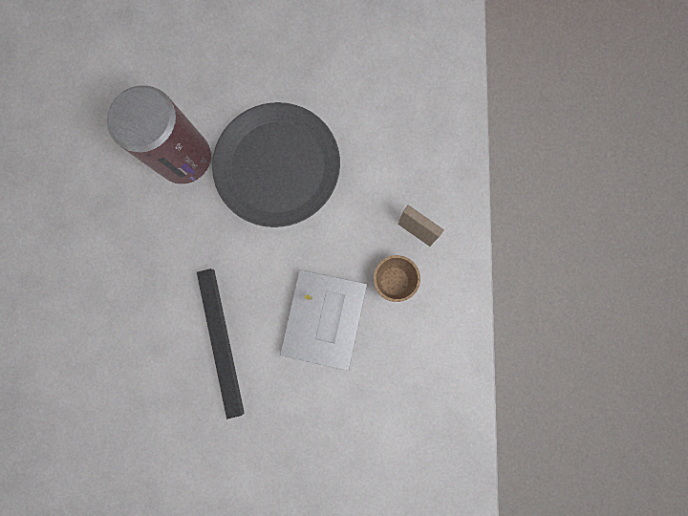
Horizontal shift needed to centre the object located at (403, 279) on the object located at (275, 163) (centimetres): 19.0
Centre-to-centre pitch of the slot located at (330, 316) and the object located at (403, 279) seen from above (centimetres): 8.1
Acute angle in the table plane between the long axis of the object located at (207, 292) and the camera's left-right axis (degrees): 76
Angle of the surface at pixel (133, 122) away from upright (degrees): 90
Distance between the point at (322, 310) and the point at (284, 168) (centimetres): 17.2
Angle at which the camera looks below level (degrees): 83
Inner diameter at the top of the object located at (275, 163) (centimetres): 14.4
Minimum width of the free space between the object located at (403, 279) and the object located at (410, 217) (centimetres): 3.1
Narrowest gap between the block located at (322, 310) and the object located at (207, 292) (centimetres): 5.6
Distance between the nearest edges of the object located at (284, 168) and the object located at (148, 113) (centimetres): 0.5
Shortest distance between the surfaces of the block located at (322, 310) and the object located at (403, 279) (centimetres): 0.7
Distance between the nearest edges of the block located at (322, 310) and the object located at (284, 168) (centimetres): 5.2
